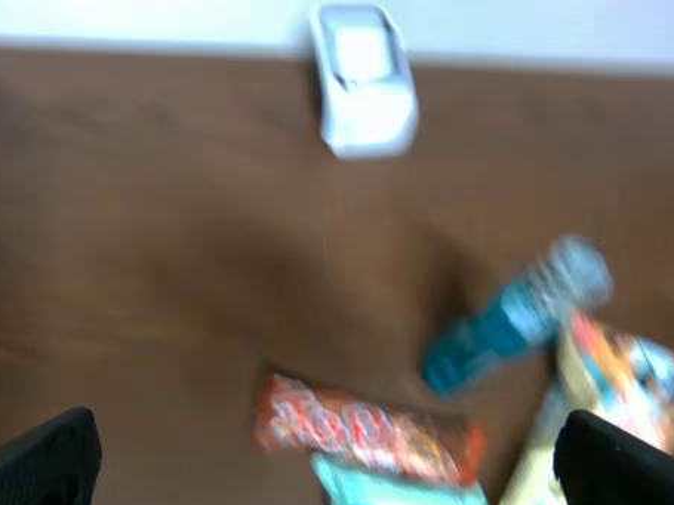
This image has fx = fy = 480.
in-plane offset from the gripper axis to the green wipes pack located at [378, 504] (inches; use signs: + is right and down):
+1, +8
forward TCP travel left to the green wipes pack located at [378, 504] (inches):
6
